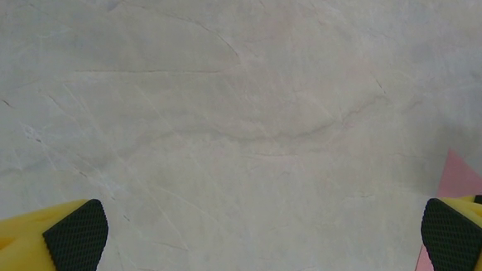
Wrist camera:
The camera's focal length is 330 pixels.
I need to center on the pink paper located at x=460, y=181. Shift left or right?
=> right
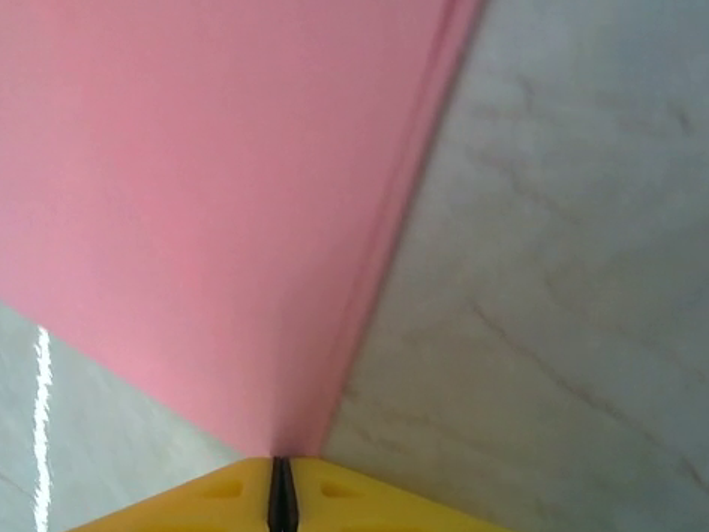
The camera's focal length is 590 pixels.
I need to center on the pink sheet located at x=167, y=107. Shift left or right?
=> left
